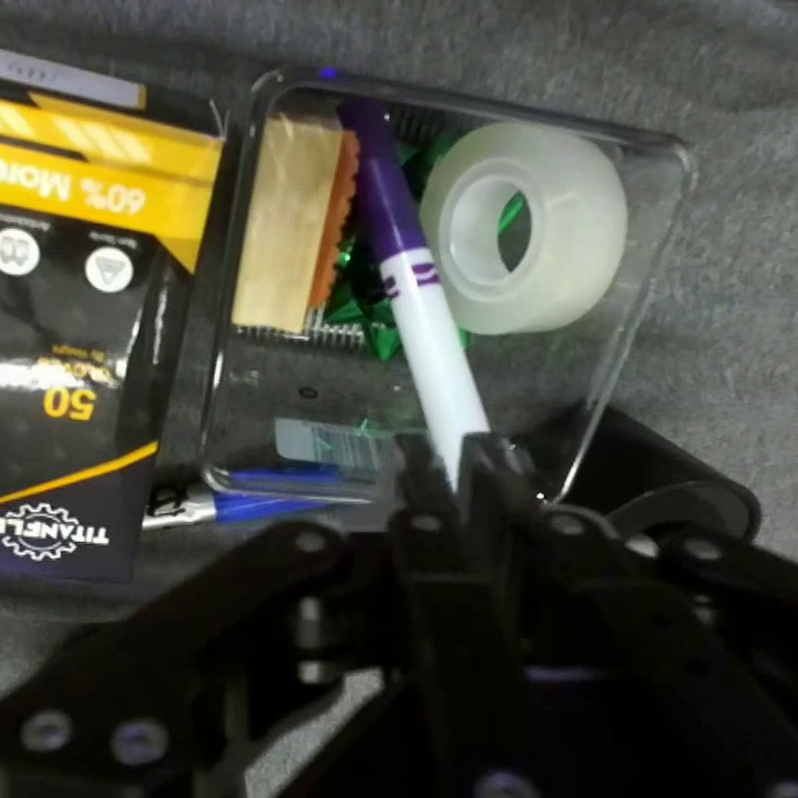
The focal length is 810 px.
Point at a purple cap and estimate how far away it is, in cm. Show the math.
Pixel: (387, 208)
Opposite edges: (351, 98), (400, 252)
Span in pixels = √((400 - 351)² + (252 - 98)²) = 162 px
True span ≈ 4.1 cm
Distance = focal length · true span / span in pixels = 810 · 4.1 / 162 = 20.5 cm
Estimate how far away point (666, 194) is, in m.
0.192
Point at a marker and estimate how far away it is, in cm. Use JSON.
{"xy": [447, 389], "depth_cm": 20.8}
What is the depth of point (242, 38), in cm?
22.4
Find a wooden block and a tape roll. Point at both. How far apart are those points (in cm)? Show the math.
Wooden block: at (298, 159), depth ≈ 19.1 cm
Tape roll: at (515, 159), depth ≈ 20.3 cm
Offset across the image ≈ 5.4 cm
Depth offset = 20.3 - 19.1 = 1.2 cm
Straight-line distance = √(offset across the image² + depth offset²) = √(5.4² + 1.2²) = 5.5 cm
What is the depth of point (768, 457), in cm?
32.4
